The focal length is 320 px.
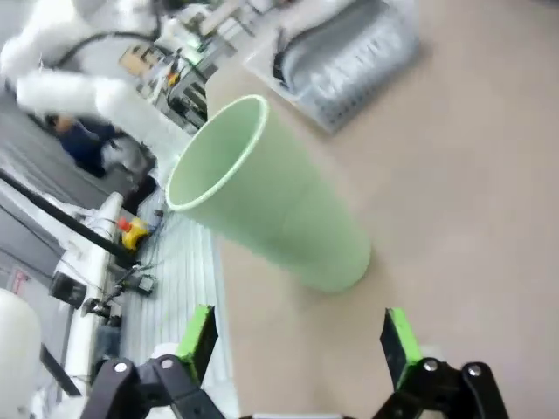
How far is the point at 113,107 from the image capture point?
691mm

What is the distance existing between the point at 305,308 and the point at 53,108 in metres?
0.834

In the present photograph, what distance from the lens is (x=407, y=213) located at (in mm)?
264

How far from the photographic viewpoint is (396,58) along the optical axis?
35.0 centimetres

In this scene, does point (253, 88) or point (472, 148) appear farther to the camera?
point (253, 88)

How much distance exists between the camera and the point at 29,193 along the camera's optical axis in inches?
18.26

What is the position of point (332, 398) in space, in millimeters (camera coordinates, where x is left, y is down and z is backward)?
(-40, 140, -214)

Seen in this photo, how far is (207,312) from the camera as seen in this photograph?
0.420 ft

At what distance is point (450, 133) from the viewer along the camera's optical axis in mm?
274

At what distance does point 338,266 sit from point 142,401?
0.178m

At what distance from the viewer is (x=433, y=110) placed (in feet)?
0.989

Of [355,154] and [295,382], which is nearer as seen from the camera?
[295,382]

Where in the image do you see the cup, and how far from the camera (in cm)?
[272,210], 17.8 cm

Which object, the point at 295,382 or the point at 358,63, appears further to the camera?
the point at 358,63

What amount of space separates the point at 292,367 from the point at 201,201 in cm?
17.2

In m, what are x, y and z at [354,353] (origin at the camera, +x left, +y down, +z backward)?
(-0.058, 0.106, -0.227)

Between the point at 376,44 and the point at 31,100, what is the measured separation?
834 mm

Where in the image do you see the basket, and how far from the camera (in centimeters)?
(367, 87), 36.5 centimeters

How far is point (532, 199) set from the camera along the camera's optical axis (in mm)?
191
